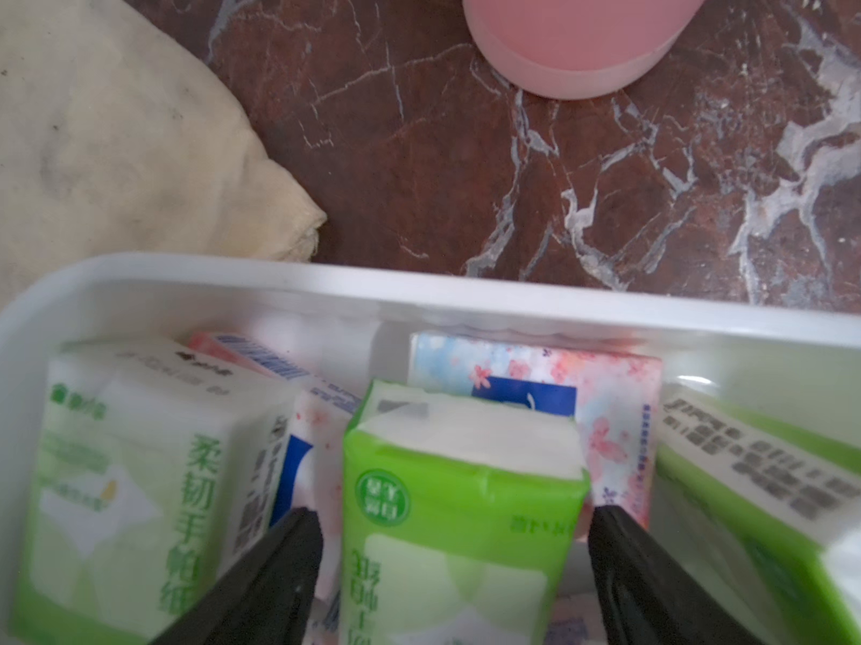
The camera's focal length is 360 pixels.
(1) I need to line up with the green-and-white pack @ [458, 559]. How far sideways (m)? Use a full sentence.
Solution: The side-to-side move that centers the gripper on the green-and-white pack @ [458, 559] is 0.001 m to the right.
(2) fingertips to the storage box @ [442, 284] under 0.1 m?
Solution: yes
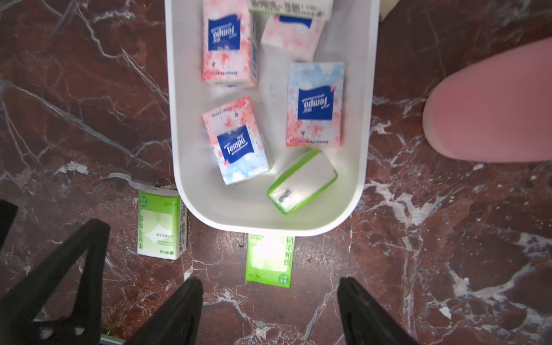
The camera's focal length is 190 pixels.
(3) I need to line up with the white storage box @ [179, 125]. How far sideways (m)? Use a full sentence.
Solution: The side-to-side move that centers the gripper on the white storage box @ [179, 125] is 0.082 m to the left.
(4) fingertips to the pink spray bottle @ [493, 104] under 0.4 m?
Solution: yes
